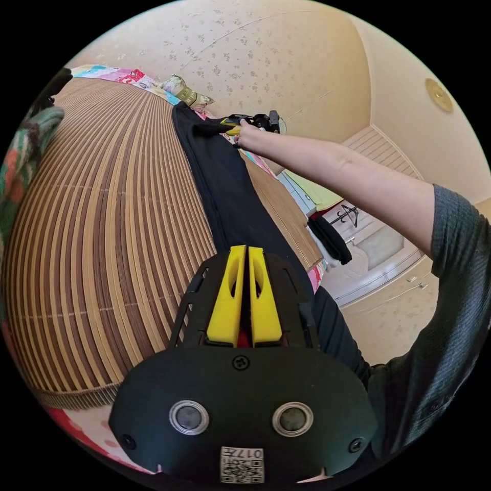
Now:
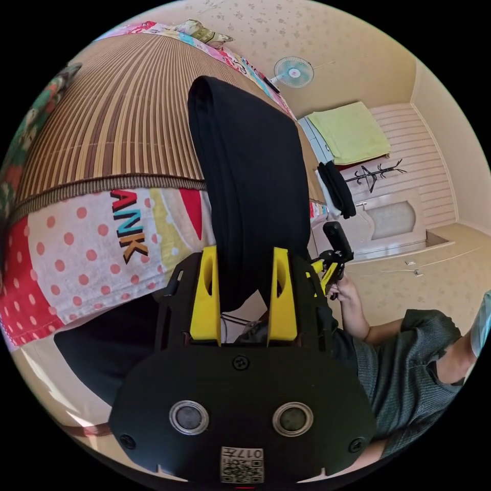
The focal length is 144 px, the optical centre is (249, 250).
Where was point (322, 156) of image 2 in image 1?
[305, 206]
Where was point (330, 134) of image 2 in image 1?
[308, 184]
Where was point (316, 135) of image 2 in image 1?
[295, 187]
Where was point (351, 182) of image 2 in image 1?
[335, 223]
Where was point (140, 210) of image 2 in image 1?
hidden
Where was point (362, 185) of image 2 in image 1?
[346, 223]
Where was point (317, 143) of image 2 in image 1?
[298, 195]
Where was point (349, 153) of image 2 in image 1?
[328, 196]
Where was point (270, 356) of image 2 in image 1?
on the gripper
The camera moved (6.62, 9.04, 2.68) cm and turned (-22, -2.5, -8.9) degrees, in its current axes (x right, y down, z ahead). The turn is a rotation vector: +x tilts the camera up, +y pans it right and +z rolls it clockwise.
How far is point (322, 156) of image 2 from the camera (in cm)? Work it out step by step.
In image 1: (305, 206)
Lens distortion: too large to triangulate
Estimated depth ≈ 176.8 cm
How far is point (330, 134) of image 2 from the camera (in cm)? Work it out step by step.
In image 1: (308, 184)
Lens distortion: too large to triangulate
Estimated depth ≈ 158.0 cm
